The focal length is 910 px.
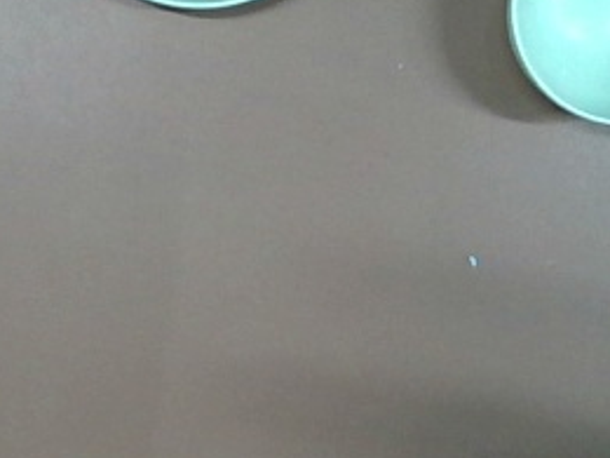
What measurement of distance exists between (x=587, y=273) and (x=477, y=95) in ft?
0.447

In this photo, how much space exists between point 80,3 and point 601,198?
1.163 ft

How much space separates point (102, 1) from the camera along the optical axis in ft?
1.851

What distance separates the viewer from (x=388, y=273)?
603mm

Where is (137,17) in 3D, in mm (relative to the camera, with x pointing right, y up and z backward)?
(-107, 134, -568)

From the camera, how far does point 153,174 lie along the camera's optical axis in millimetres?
579

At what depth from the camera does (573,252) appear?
61.5 cm

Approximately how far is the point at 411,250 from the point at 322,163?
0.265 ft

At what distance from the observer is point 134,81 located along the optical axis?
572 mm

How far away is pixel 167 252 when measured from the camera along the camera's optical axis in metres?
0.586

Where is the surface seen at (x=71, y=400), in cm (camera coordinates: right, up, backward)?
(-15.5, -11.4, -58.9)

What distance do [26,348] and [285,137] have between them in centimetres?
21.8

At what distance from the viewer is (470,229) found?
1.989ft

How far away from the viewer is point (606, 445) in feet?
2.073

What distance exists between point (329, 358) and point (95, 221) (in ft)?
0.582

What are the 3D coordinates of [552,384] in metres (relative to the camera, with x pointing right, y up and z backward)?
(0.159, -0.102, -0.623)

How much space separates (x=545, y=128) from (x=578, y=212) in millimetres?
59

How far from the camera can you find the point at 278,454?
60.8 cm
